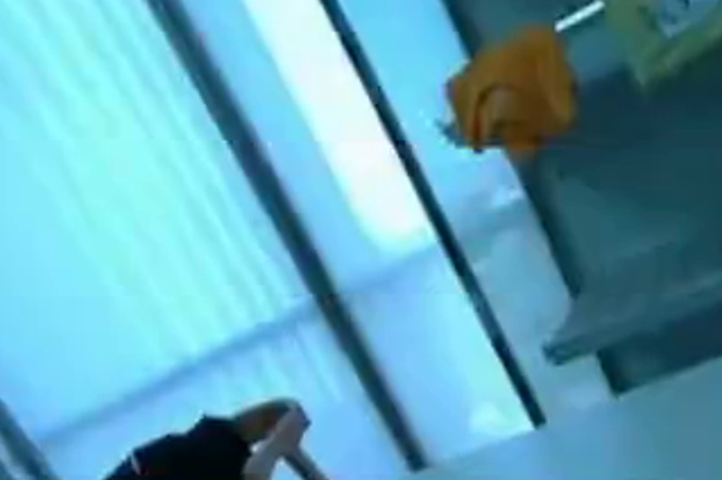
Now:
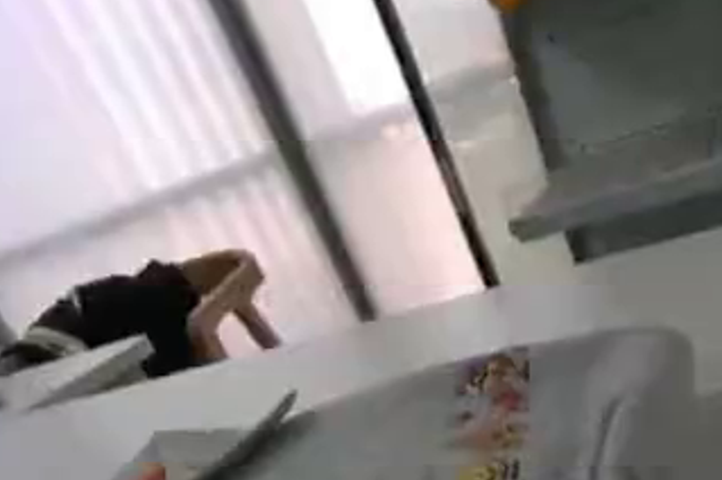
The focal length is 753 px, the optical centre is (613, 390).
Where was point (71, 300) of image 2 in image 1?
[130, 463]
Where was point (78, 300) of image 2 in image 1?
[136, 462]
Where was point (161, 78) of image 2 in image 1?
[206, 250]
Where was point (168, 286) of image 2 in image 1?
[221, 440]
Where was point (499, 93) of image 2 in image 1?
[516, 228]
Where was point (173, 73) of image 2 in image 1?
[216, 245]
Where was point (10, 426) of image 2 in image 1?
out of view
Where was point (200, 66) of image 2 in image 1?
[241, 236]
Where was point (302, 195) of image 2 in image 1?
[340, 341]
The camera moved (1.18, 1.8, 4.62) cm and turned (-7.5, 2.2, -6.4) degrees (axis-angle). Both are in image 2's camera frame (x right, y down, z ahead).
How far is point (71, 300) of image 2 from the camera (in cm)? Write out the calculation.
Same point in image 1: (130, 463)
Lens distortion: too large to triangulate
Depth by eye ≈ 174.3 cm
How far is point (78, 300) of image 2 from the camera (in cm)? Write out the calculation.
Same point in image 1: (136, 462)
Lens distortion: too large to triangulate
Depth by eye ≈ 173.5 cm
